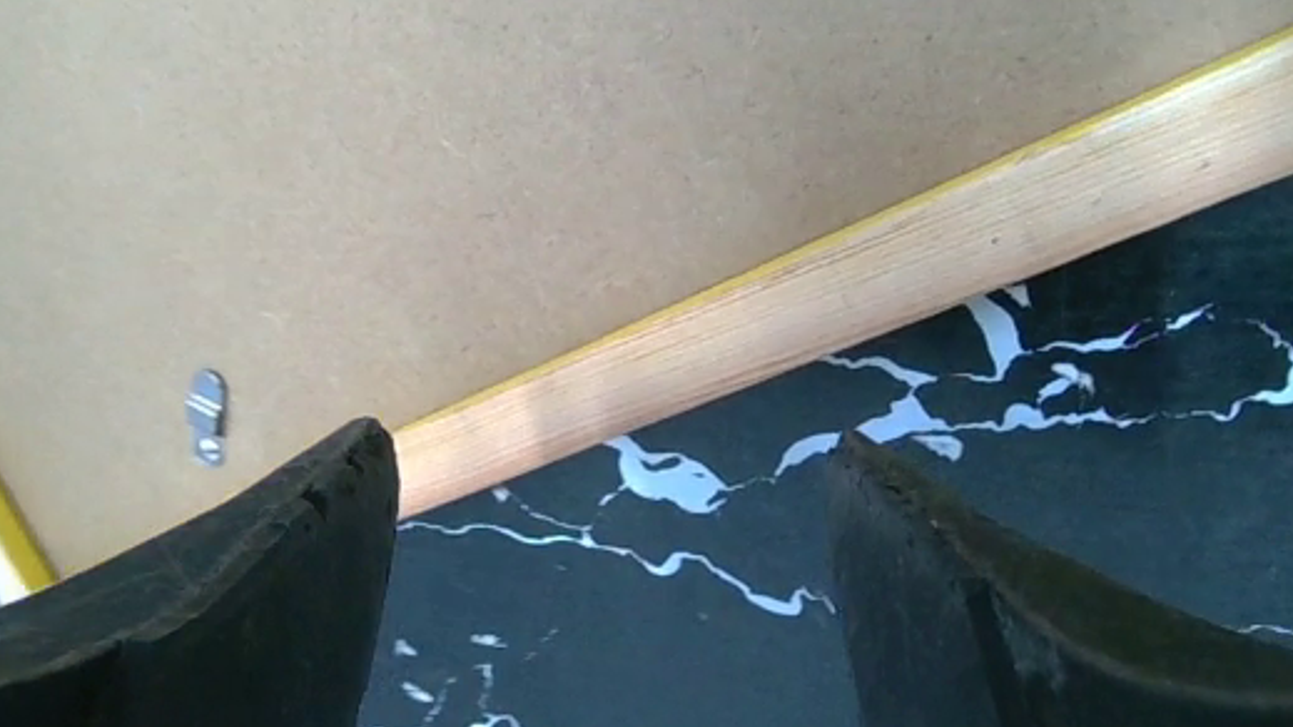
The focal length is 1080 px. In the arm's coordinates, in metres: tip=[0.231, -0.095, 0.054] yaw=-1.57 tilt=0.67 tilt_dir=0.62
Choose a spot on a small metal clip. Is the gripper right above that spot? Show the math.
Small metal clip: at (205, 392)
Where the gripper would land: (683, 370)
Error right in the picture ≈ -0.107 m
Error up in the picture ≈ -0.025 m
Picture right, in the arm's axes = (cos(yaw), sin(yaw)) = (cos(-1.57), sin(-1.57)) = (0.001, -1.000)
Picture up, in the arm's axes = (-sin(yaw), cos(yaw)) = (1.000, 0.001)
Move = error right × picture right + error up × picture up = -0.107 × (0.001, -1.000) + (-0.025) × (1.000, 0.001) = (-0.025, 0.107) m
Target = tip + move = (0.231, -0.095) + (-0.025, 0.107) = (0.206, 0.012) m
Distance to move = √((-0.025)² + 0.107²) = 0.110 m
Lined up (within 0.02 m)? 0.110 ≥ 0.02, so no
